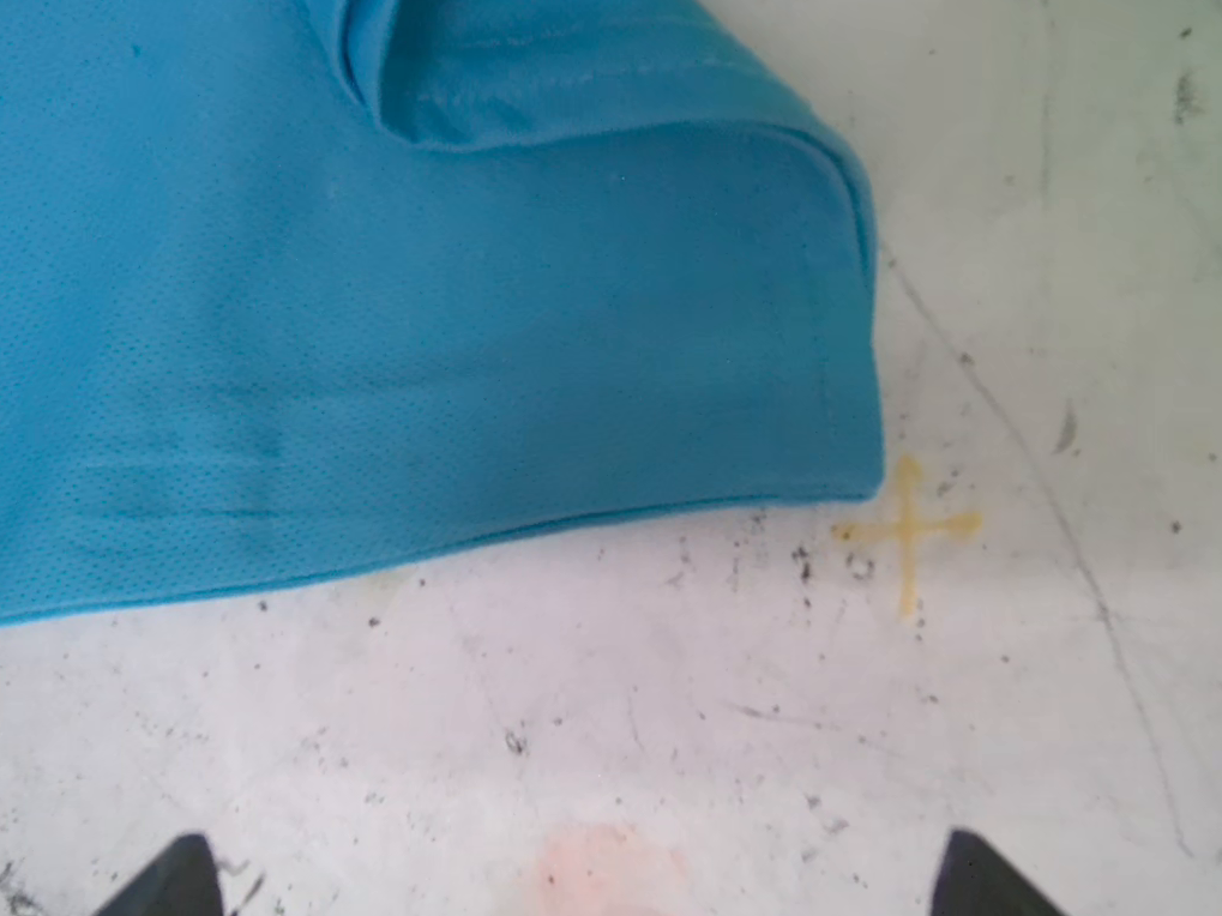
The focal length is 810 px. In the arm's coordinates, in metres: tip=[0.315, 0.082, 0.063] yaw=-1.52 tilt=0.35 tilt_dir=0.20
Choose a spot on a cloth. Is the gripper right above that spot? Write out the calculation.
Cloth: at (114, 184)
Spot straight below the gripper: (585, 670)
Gap right in the image: about -0.079 m
Gap up in the image: about 0.081 m
Image right, in the arm's axes = (cos(yaw), sin(yaw)) = (cos(-1.52), sin(-1.52)) = (0.051, -0.999)
Image up, in the arm's axes = (-sin(yaw), cos(yaw)) = (0.999, 0.051)
Move = gap right * image right + gap up * image up = -0.079 * (0.051, -0.999) + 0.081 * (0.999, 0.051) = (0.077, 0.083) m
Target = tip + move = (0.315, 0.082) + (0.077, 0.083) = (0.392, 0.165) m
Length of the move = sqrt(0.077^2 + 0.083^2) = 0.113 m
Lined up (within 0.02 m)? 0.113 >= 0.02, so no
